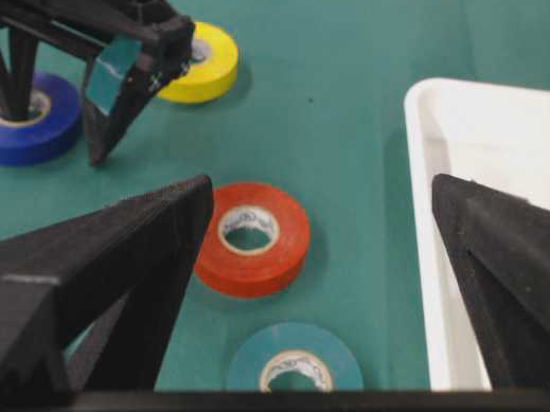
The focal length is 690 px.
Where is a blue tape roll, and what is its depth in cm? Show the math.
Location: (281, 348)
Edge pixels: (234, 357), (353, 356)
Size in the image = sqrt((353 - 234)^2 + (357 - 356)^2) = 119 px
Real size ≈ 6.1 cm
Distance = focal length * real size / size in the image = 690 * 6.1 / 119 = 35.4 cm
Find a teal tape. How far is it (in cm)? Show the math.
Location: (117, 59)
Edge pixels: (94, 64), (124, 79)
Size in the image = sqrt((124 - 94)^2 + (79 - 64)^2) = 34 px
Real size ≈ 1.7 cm
Distance = focal length * real size / size in the image = 690 * 1.7 / 34 = 34.5 cm
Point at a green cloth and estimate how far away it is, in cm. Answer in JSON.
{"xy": [337, 24], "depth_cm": 56.3}
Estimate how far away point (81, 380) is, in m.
0.12
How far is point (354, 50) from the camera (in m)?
0.55
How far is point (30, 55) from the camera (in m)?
0.39
